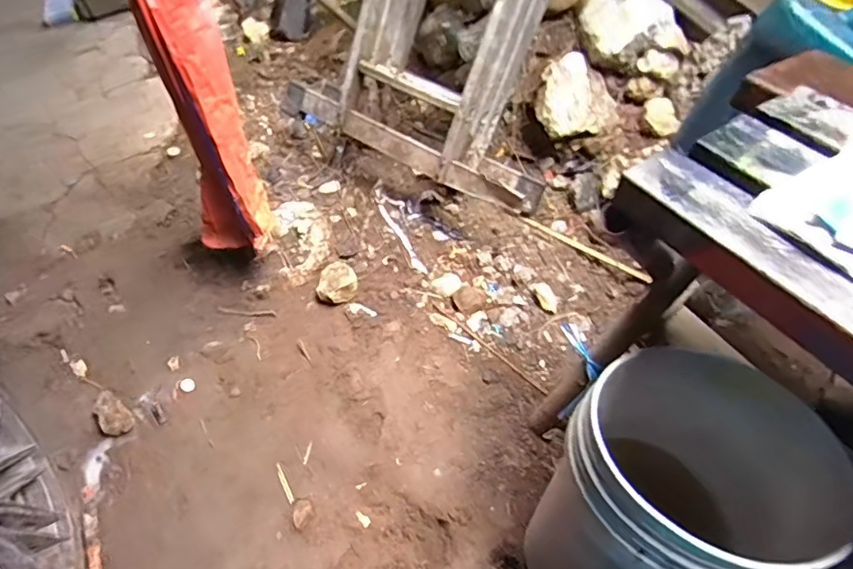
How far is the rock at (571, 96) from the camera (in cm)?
132.7
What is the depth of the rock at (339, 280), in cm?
122.3
